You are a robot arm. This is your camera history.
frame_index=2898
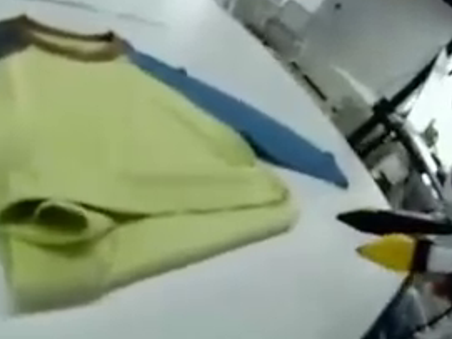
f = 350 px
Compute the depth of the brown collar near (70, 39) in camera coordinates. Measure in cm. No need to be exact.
Approximately 36 cm.
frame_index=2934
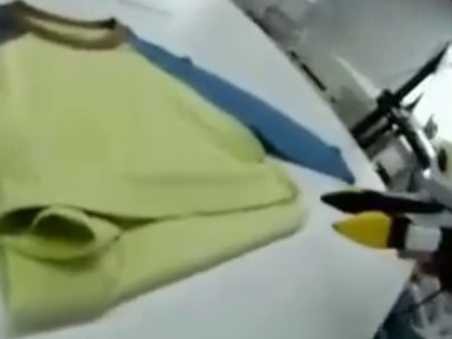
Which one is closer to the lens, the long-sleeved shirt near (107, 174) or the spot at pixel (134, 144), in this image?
That's the long-sleeved shirt near (107, 174).
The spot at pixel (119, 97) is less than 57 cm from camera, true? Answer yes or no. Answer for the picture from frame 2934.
Yes.
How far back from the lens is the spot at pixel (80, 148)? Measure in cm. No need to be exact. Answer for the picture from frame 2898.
Looks like 26 cm.
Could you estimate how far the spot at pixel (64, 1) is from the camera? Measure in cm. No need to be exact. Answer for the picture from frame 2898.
Approximately 45 cm.
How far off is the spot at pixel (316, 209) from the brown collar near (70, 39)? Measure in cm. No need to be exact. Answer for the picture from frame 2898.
roughly 37 cm
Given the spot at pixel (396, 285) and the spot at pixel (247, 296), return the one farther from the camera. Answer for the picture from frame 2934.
Farther: the spot at pixel (396, 285)
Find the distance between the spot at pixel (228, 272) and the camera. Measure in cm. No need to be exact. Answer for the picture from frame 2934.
Approximately 25 cm.
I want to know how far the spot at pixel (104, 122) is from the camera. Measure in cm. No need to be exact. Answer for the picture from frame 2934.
Depth: 27 cm.
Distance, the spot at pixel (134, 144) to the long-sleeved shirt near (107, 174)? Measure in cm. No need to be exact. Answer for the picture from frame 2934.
About 5 cm, straight-line.
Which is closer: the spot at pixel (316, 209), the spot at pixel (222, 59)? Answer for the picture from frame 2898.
Looks like the spot at pixel (316, 209).
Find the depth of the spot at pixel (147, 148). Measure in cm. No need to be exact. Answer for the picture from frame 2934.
28 cm.
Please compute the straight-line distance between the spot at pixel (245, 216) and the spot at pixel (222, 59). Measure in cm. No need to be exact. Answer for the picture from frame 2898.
Approximately 41 cm.
